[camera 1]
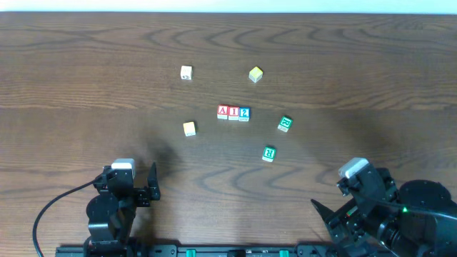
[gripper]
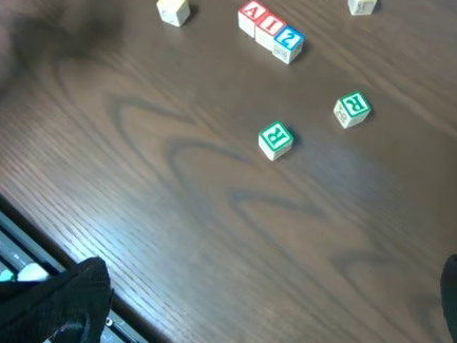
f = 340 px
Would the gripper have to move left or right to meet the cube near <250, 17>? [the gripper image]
left
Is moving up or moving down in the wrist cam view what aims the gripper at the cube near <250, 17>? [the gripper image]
up
